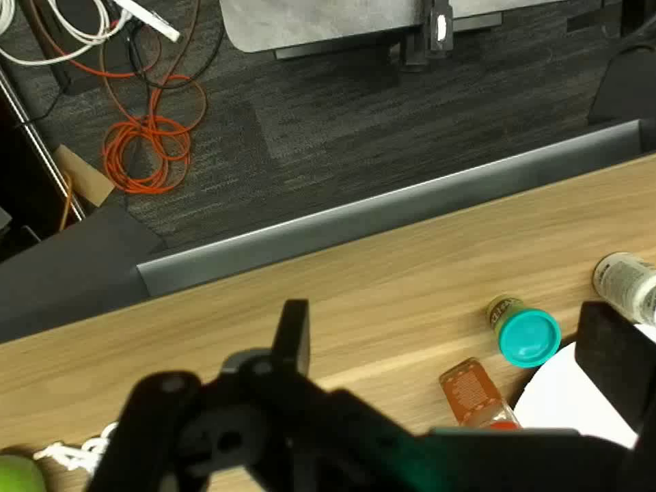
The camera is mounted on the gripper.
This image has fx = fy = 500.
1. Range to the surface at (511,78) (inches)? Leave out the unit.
57.0
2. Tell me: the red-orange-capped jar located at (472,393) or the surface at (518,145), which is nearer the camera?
red-orange-capped jar located at (472,393)
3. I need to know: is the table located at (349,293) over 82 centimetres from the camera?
No.
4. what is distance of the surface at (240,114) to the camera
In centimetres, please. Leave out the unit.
149.0
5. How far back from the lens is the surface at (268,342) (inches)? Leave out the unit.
18.1
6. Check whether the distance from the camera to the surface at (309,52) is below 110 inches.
Yes.
